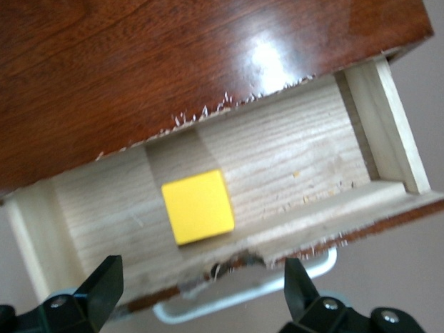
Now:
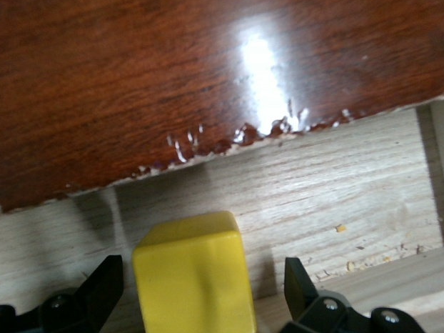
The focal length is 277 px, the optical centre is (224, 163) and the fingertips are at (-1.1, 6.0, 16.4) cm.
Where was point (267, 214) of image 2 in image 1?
[245, 168]
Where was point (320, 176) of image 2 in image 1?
[278, 141]
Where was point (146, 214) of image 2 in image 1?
[169, 174]
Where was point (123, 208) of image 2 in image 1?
[154, 171]
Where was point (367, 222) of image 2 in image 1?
[314, 169]
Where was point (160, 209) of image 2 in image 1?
[177, 171]
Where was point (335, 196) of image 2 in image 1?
[290, 153]
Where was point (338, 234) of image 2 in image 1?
[295, 178]
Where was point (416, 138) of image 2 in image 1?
[342, 109]
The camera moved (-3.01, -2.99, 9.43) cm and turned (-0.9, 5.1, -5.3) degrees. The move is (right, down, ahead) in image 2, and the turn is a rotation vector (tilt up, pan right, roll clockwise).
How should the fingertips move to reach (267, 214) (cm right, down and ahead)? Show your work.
Match in image 1: (245, 168)
Lens distortion: small
With the camera's turn undone = (245, 168) rotated by (0.9, -5.1, 5.3) degrees = (220, 164)
Parallax in y = 164 - 214 = -50 px
Pixels from centre = 164 - 163 = 1 px
Depth = (focal length * move down - pixels from centre * move ahead) / parallax = (277 * (-2.99) - 1 * 9.43) / (-50) = (-828.23 - 9.43) / (-50) = -837.66 / (-50) = 16.8 cm
Right of the camera = (x - centre x) * depth / focal length = (267 - 224) * 16.8 / 277 = 2.6 cm
Down from the camera = (y - centre y) * depth / focal length = (214 - 163) * 16.8 / 277 = 3.1 cm
Offset = (right, down, depth) - fingertips = (2.6, 3.1, 16.8) - (-1.1, 6.0, 16.4) = (3.7, -2.9, 0.4) cm
Would closing now pinch that exact spot? no
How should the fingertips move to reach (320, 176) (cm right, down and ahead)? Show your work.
Match in image 1: (278, 141)
Lens distortion: small
With the camera's turn undone = (278, 141) rotated by (0.9, -5.1, 5.3) degrees = (255, 141)
Parallax in x = 255 - 320 = -65 px
Pixels from centre = 255 - 224 = 31 px
Depth = (focal length * move right - pixels from centre * move ahead) / parallax = (277 * (-3.01) - 31 * 9.43) / (-65) = (-833.77 - 292.33) / (-65) = -1126.1 / (-65) = 17.3 cm
Right of the camera = (x - centre x) * depth / focal length = (320 - 224) * 17.3 / 277 = 6.0 cm
Down from the camera = (y - centre y) * depth / focal length = (176 - 163) * 17.3 / 277 = 0.8 cm
Offset = (right, down, depth) - fingertips = (6.0, 0.8, 17.3) - (-1.1, 6.0, 16.4) = (7.1, -5.2, 0.9) cm
Would closing now pinch that exact spot? no
